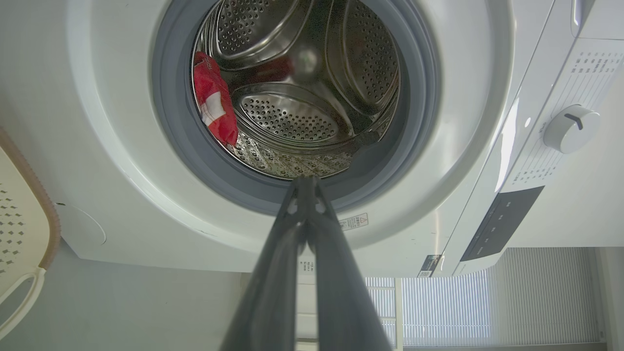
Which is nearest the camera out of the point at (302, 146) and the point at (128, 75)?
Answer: The point at (128, 75)
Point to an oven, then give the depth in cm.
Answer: The camera can't see the oven from here.
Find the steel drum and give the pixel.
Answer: (302, 112)
